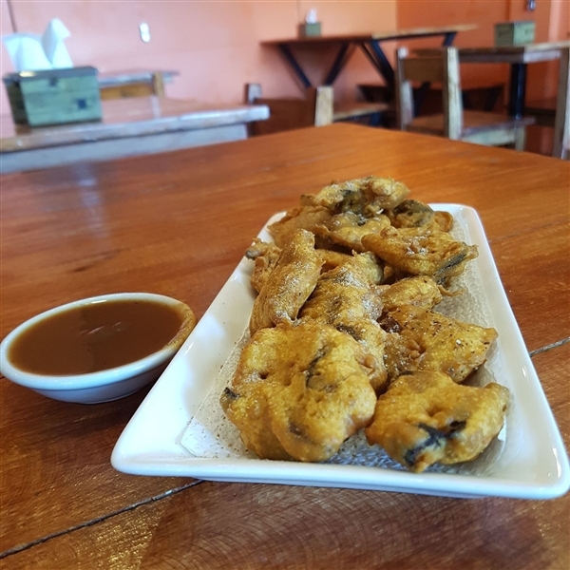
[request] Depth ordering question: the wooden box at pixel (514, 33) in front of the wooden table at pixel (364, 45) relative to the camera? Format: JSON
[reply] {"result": true}
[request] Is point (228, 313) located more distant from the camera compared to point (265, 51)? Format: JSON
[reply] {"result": false}
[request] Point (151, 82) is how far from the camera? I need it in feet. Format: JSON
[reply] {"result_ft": 12}
